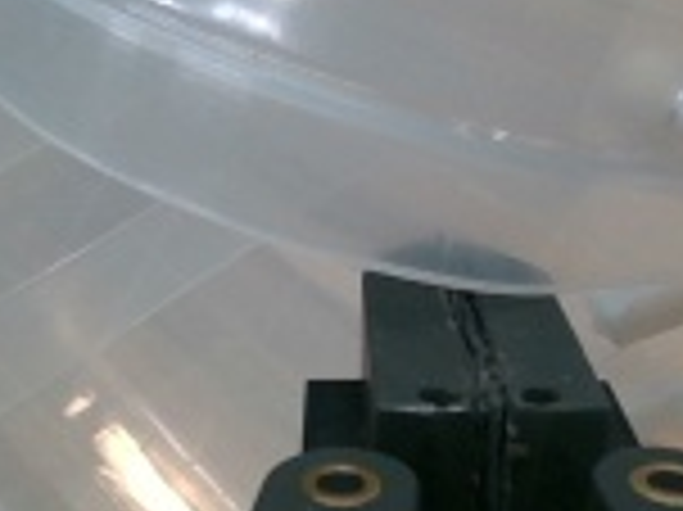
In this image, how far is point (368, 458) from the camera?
0.077 meters

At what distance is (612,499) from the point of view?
0.233 ft

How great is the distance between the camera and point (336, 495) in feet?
0.246

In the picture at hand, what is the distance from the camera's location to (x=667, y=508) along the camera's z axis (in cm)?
7.0

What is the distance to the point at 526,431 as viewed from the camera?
0.268 feet

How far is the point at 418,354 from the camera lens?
0.300 ft

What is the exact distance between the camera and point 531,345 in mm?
93
